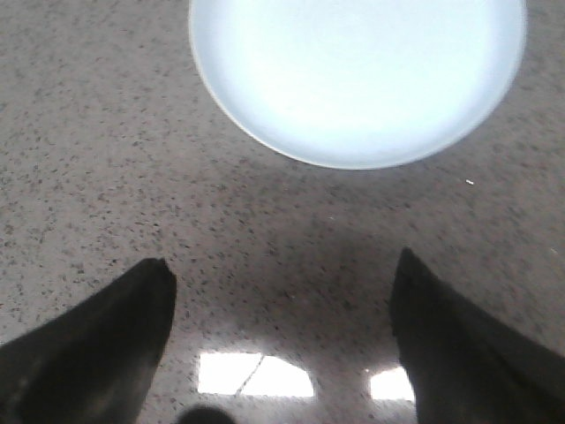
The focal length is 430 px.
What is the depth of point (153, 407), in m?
0.227
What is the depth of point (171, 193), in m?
0.255
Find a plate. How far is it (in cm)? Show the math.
Pixel: (348, 84)
Edge pixels: (206, 84), (509, 84)
Size in the image = 509 - 206 = 303 px
Actual size ≈ 16.4 cm
Depth = focal length × actual size / size in the image = 430 × 16.4 / 303 = 23.3 cm
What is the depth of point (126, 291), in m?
0.092
